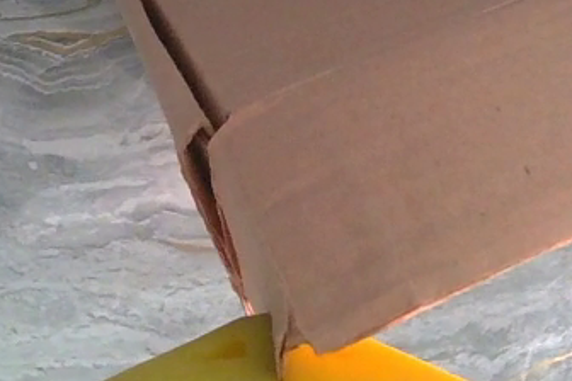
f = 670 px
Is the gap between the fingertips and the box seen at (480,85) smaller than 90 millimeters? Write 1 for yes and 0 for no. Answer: 1
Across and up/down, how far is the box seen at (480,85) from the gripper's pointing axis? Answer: right by 25 millimeters; up by 38 millimeters
